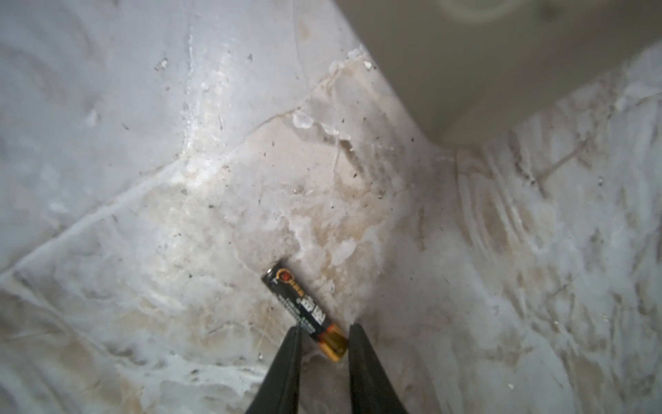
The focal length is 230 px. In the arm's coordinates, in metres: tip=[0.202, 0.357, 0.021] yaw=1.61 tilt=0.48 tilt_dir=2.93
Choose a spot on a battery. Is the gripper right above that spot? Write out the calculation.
Battery: pixel (299, 303)
Spot straight below the gripper: (322, 335)
Error right in the image ≈ -0.009 m
Error up in the image ≈ 0.013 m
Image right, in the arm's axes = (cos(yaw), sin(yaw)) = (cos(1.61), sin(1.61)) = (-0.039, 0.999)
Image up, in the arm's axes = (-sin(yaw), cos(yaw)) = (-0.999, -0.039)
Move = error right × image right + error up × image up = -0.009 × (-0.039, 0.999) + 0.013 × (-0.999, -0.039) = (-0.013, -0.009) m
Goal = tip + move = (0.202, 0.357) + (-0.013, -0.009) = (0.189, 0.348) m
Distance to move = √((-0.013)² + (-0.009)²) = 0.016 m
Lined up (within 0.02 m)? 0.016 < 0.02, so yes
